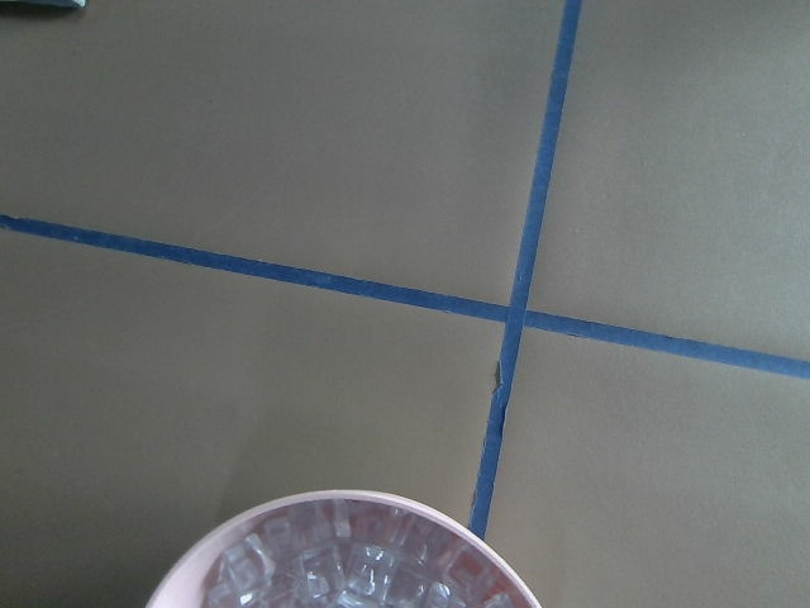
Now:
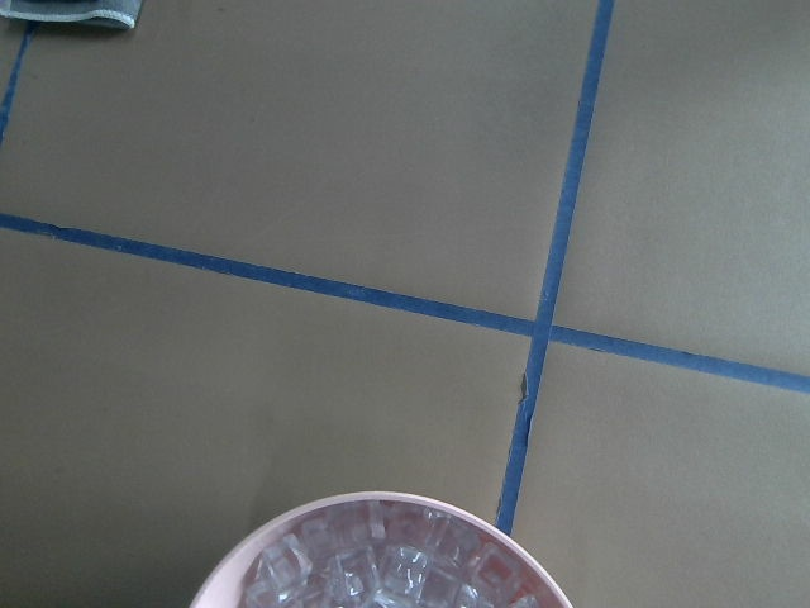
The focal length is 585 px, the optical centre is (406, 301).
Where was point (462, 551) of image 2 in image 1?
[430, 549]
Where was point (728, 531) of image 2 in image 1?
[711, 520]
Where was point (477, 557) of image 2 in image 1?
[448, 555]
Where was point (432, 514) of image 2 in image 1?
[398, 512]
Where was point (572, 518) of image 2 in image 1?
[550, 510]
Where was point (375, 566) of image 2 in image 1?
[340, 566]
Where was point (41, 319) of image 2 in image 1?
out of view
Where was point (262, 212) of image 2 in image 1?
[223, 197]
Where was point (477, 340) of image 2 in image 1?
[449, 327]
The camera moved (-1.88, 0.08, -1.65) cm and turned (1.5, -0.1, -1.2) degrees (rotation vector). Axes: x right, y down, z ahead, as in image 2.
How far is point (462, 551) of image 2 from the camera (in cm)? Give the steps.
Match in image 1: (430, 549)
Lens distortion: small
With the camera's turn undone = (430, 549) rotated by (-1.5, 0.1, 1.2) degrees = (426, 568)
Parallax in x = 426 - 462 = -36 px
Pixels from centre = 426 - 406 = 20 px
Depth = (focal length × move right - pixels from centre × move ahead) / parallax = (585 × (-1.88) - 20 × (-1.65)) / (-36) = (-1099.8 - (-33)) / (-36) = -1066.8 / (-36) = 29.6 cm
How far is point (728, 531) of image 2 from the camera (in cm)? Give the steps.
Match in image 1: (711, 520)
Lens distortion: small
With the camera's turn undone = (711, 520) rotated by (-1.5, 0.1, 1.2) degrees = (711, 544)
Parallax in x = 711 - 728 = -17 px
Pixels from centre = 711 - 406 = 305 px
Depth = (focal length × move right - pixels from centre × move ahead) / parallax = (585 × (-1.88) - 305 × (-1.65)) / (-17) = (-1099.8 - (-503.25)) / (-17) = -596.55 / (-17) = 35.1 cm
